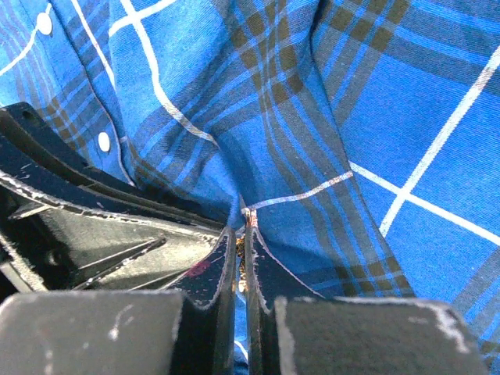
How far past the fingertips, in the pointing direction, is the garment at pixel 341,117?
~1.0 inches

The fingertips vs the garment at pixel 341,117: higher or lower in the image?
Lower

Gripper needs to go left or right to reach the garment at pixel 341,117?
Right

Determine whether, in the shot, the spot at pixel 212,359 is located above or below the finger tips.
Below

